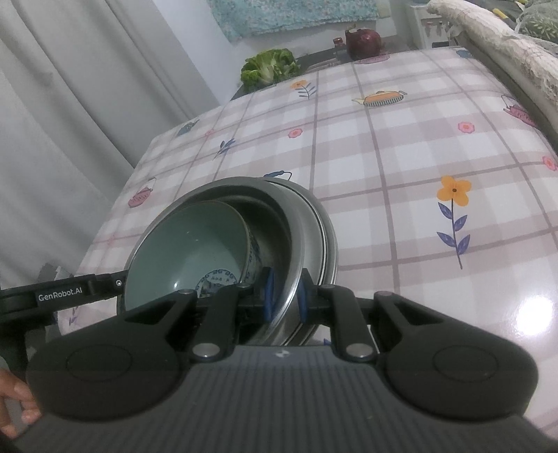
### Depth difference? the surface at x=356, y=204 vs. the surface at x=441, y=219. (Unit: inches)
approx. 1.9 inches

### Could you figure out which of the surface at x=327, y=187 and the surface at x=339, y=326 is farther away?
the surface at x=327, y=187

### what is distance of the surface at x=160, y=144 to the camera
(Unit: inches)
approx. 23.4 inches

